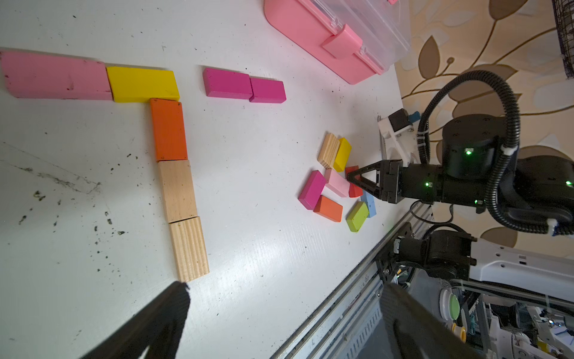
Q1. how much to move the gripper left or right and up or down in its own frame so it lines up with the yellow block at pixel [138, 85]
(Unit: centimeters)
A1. The sideways and vertical offset from the gripper's axis to the yellow block at pixel [138, 85] is 14.6cm left and 7.6cm up.

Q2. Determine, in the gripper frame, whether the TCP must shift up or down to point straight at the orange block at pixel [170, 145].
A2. In the gripper's frame, pointing straight at the orange block at pixel [170, 145] requires the gripper to move up.

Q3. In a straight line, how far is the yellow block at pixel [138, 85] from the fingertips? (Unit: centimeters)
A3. The fingertips are 22.5cm from the yellow block at pixel [138, 85].

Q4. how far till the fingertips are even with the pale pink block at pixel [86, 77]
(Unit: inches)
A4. Approx. 5.1in.

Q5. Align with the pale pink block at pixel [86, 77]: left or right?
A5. For the pale pink block at pixel [86, 77], it's left.

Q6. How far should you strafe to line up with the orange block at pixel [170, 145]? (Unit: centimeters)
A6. Roughly 12.0cm left for the orange block at pixel [170, 145].

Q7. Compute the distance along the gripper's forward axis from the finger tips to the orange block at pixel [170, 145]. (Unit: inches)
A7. About 5.5in.

